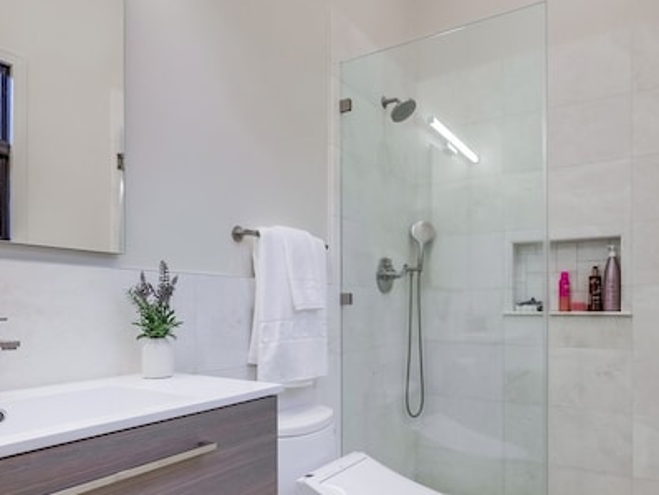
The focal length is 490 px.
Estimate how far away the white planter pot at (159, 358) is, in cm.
127.1
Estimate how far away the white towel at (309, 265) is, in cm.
175.3
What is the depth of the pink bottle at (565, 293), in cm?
242.3
